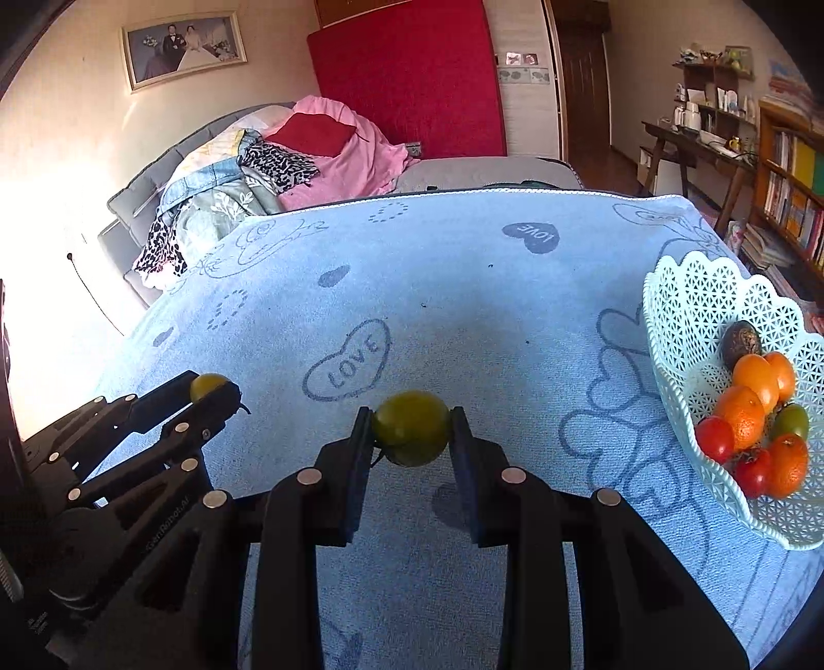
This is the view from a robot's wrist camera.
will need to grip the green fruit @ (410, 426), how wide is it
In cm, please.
2.8cm
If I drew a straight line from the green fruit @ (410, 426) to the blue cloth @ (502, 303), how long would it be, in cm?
16.2cm
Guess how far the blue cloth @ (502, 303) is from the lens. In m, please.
0.241m
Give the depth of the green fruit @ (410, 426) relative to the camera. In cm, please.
10.8cm
